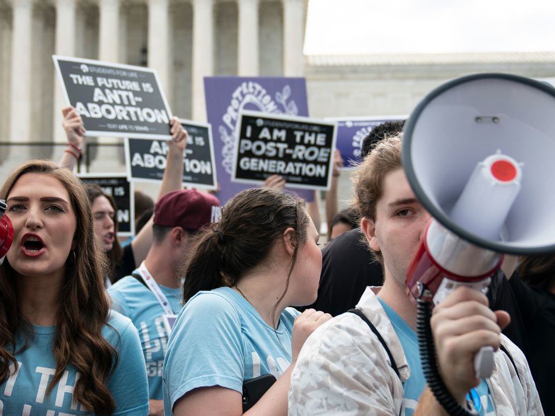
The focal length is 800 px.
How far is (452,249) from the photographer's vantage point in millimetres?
1473

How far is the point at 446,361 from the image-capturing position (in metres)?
1.53

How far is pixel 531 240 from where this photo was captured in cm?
146

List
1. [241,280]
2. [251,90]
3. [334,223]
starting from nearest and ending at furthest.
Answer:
[241,280] → [334,223] → [251,90]

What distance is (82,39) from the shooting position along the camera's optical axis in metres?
44.6

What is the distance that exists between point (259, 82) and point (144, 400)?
7010 mm

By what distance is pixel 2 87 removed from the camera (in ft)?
145

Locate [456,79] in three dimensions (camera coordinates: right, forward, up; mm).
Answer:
(334, 1518, 242)

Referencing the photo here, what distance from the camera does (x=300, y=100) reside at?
9912 mm

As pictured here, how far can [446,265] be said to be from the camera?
1498 millimetres

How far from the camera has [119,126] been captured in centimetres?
797

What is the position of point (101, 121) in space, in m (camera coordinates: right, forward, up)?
(-1.76, 7.83, 0.87)

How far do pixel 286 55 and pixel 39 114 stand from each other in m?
14.3

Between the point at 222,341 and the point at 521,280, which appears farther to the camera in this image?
the point at 521,280

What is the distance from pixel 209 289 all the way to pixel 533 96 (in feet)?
5.74

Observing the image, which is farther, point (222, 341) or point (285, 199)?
point (285, 199)

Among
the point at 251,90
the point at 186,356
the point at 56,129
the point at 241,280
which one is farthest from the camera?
the point at 56,129

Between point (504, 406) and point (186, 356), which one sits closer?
point (504, 406)

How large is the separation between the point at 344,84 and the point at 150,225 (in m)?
41.6

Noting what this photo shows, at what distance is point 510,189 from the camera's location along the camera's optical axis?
148 centimetres

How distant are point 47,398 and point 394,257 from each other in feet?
4.32

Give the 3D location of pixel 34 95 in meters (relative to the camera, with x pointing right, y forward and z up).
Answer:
(-13.47, 43.00, 6.22)

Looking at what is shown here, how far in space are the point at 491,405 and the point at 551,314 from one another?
256cm
